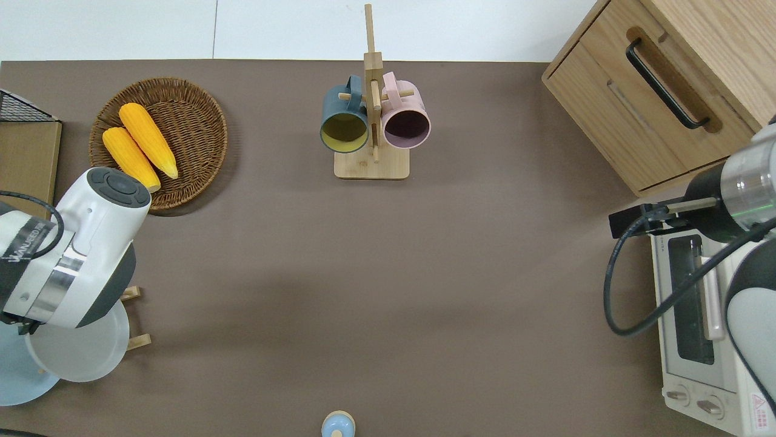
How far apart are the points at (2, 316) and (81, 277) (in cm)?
27.2
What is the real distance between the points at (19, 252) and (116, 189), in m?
0.108
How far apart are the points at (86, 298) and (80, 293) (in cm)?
0.8
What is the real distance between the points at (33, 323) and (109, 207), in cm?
32.3
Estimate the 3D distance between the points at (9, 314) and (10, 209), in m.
0.278
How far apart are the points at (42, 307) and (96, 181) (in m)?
0.138
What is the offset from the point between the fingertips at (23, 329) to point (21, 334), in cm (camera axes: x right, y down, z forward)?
0.7, 0.4, -1.1
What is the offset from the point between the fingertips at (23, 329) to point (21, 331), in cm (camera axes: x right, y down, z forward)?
1.2, -0.2, -1.6
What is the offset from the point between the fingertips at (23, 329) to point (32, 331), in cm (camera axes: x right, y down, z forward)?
2.0, 0.0, -0.7
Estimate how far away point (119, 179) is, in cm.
48.8
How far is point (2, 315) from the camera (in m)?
0.573
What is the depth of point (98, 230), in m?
0.449
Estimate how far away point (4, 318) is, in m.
0.581
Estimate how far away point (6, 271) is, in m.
0.392
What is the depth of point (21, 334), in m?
0.628
